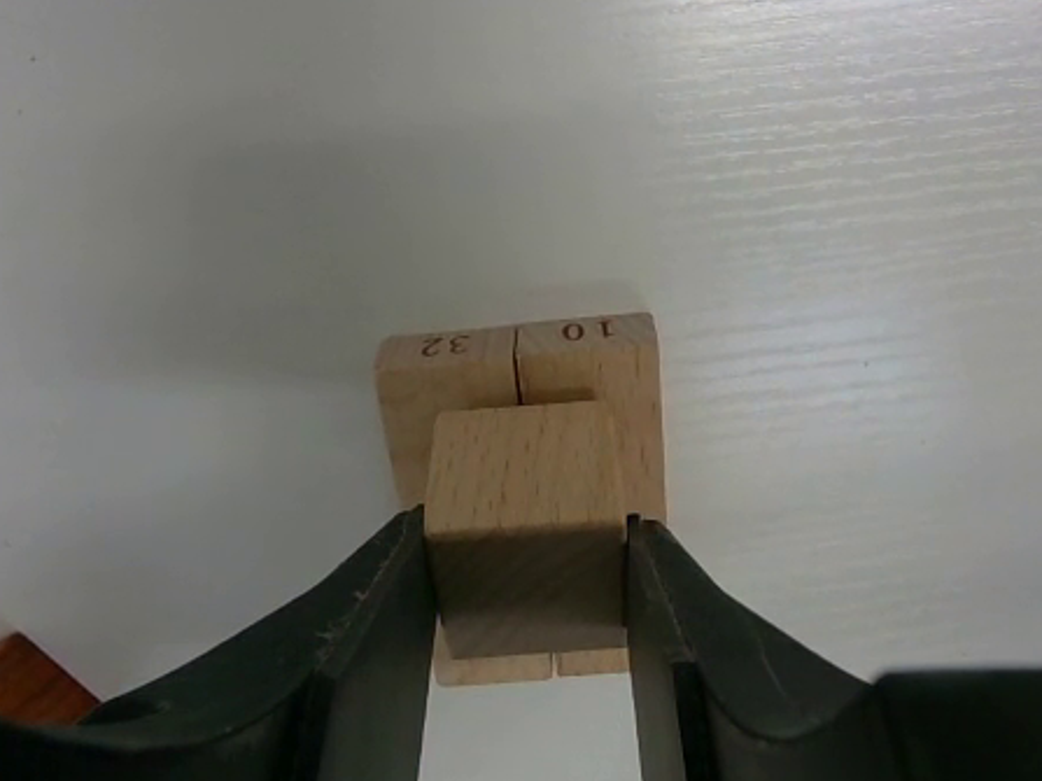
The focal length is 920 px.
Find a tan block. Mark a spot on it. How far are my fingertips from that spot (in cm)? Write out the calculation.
Where the fingertips would meet: at (528, 532), depth: about 14.9 cm
Tan block: at (523, 486), depth: about 14.2 cm
Forward = object depth - fingertip depth = 14.2 - 14.9 = -0.7 cm
Right of the fingertips: about -0.1 cm
Down from the fingertips: about -0.8 cm
Distance = sqrt(forward^2 + right^2 + down^2) = sqrt((-0.7)^2 + (-0.1)^2 + (-0.8)^2) = 1.1 cm
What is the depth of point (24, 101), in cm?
14.9
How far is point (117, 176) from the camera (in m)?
0.15
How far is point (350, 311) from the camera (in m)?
0.17
